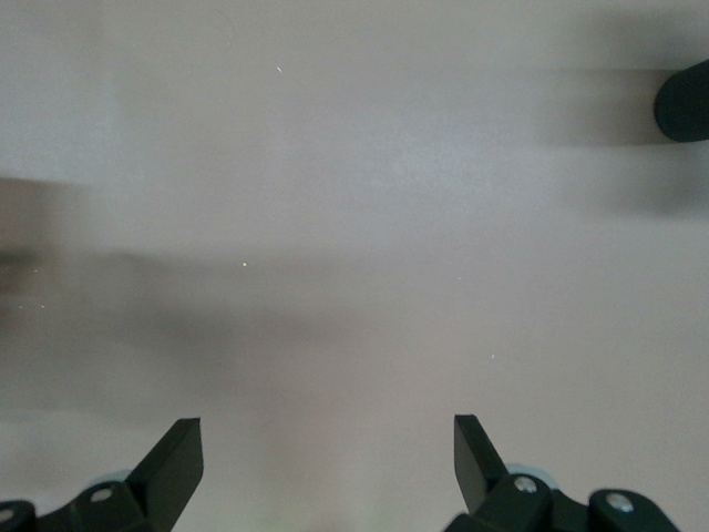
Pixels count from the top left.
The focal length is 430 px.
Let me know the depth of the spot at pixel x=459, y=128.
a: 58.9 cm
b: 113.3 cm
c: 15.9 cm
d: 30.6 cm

a: 58.9 cm

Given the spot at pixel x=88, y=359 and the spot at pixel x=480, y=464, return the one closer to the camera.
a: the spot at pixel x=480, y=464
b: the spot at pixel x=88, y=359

a: the spot at pixel x=480, y=464

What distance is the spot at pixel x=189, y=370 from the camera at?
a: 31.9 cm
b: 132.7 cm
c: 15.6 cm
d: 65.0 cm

d: 65.0 cm

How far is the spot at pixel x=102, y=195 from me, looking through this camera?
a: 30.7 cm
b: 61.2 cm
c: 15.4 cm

b: 61.2 cm

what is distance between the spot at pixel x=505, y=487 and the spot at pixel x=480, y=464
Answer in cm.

1.2 cm.

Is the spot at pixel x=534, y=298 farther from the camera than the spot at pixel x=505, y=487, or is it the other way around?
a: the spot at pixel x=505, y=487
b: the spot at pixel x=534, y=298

b: the spot at pixel x=534, y=298

